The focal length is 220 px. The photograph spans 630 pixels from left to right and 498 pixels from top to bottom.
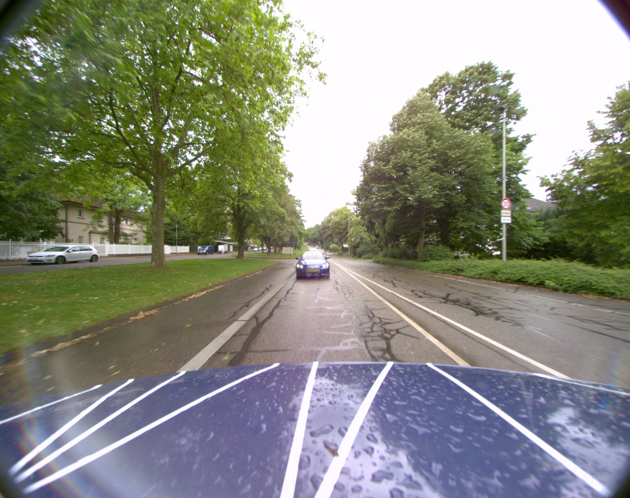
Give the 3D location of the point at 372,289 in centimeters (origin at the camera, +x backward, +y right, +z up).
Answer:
(-894, 226, -152)

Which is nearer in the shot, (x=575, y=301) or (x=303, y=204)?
(x=575, y=301)

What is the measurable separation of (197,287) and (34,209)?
862 inches

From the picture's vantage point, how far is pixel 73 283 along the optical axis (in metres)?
8.39

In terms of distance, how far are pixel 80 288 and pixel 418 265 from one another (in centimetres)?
1892

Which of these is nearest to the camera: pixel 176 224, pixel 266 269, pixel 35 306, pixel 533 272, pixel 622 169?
pixel 35 306

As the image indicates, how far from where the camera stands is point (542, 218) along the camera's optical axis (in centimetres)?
2415

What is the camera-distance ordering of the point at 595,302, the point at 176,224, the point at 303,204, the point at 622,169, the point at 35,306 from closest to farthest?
the point at 35,306, the point at 595,302, the point at 622,169, the point at 176,224, the point at 303,204

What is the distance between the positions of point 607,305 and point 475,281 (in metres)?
4.79

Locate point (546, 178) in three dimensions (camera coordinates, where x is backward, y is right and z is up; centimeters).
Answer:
(-1342, 1394, 443)

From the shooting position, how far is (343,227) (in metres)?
48.3

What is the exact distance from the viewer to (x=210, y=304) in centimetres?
725

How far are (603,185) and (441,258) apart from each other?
8462 millimetres

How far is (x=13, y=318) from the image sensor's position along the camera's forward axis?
4967 mm

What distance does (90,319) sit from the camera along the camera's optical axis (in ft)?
17.0

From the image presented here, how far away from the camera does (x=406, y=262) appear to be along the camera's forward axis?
19265mm

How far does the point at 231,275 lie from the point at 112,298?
626 centimetres

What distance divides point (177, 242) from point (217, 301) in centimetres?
3434

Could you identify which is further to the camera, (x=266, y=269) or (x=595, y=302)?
(x=266, y=269)

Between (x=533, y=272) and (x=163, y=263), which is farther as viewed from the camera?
(x=163, y=263)

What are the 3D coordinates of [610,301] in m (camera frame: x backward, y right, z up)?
(-7.22, 9.60, -1.63)

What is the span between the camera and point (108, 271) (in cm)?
1169

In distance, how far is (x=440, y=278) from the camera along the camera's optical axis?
43.0 feet
